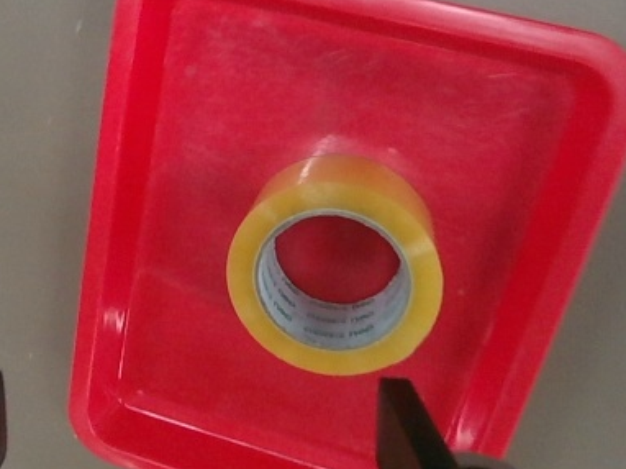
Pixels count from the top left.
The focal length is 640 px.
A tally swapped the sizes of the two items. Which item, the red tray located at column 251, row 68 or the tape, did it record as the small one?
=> The red tray
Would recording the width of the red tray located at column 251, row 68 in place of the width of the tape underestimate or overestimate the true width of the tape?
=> Overestimate
